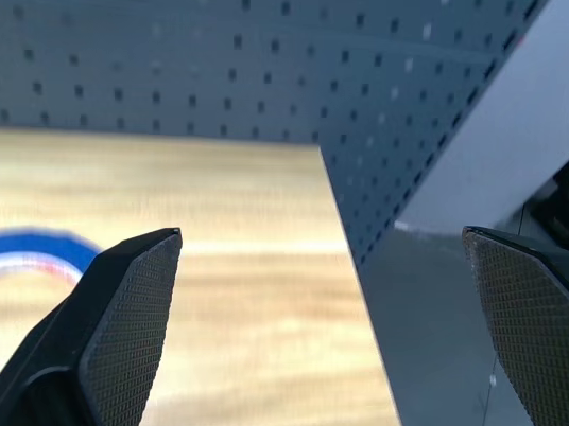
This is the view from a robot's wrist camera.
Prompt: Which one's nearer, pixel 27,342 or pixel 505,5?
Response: pixel 27,342

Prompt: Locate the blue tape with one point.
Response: 12,260

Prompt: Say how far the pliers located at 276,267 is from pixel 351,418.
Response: not in this picture

